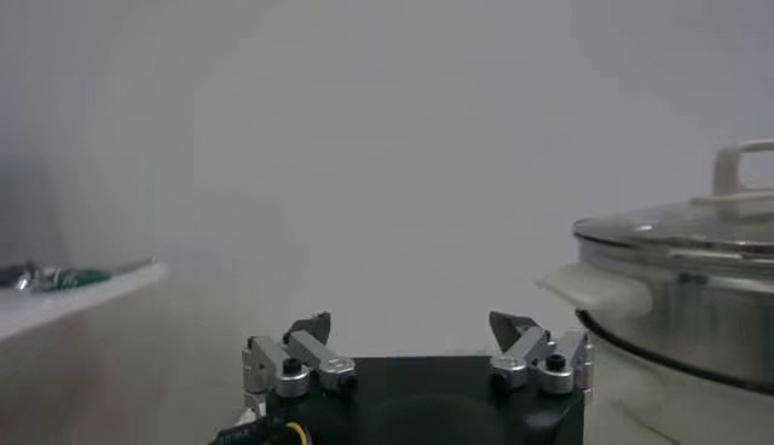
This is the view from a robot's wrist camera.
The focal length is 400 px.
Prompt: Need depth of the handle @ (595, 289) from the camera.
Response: 27.3 cm

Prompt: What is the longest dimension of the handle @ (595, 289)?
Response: 7.7 cm

